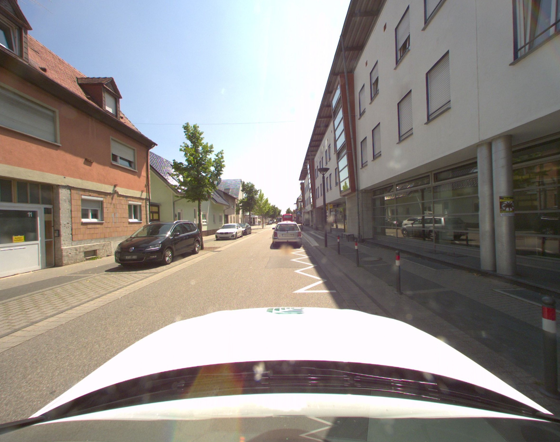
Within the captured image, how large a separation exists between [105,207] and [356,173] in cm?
1364

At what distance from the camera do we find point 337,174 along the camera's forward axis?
19.1m

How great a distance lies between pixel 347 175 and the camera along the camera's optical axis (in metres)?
16.3

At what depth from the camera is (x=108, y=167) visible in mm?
12011

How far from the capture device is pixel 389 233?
13.5 m

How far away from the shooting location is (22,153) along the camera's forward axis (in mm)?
8076

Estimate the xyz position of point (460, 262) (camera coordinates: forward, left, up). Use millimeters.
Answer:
(5984, -4694, -1069)

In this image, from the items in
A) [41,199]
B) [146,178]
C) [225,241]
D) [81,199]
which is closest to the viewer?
[41,199]

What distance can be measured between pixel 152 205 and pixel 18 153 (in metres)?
10.7

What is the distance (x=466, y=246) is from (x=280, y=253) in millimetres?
6859

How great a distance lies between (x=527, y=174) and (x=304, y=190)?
45745mm

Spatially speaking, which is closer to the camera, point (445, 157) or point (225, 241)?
point (445, 157)

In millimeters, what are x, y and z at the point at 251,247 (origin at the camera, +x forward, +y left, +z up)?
(13458, 1624, -1542)

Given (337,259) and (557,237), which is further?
(337,259)

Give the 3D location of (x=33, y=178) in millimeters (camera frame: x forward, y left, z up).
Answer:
(8405, 8838, 1497)

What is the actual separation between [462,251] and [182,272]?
884 cm

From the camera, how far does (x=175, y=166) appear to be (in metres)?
12.9

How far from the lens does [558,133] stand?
15.2 ft

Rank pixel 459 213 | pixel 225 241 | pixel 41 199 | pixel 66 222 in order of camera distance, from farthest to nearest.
pixel 225 241
pixel 66 222
pixel 41 199
pixel 459 213

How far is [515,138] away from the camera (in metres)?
4.97

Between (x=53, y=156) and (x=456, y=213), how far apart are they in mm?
14764

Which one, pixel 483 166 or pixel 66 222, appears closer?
pixel 483 166

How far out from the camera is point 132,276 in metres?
7.20
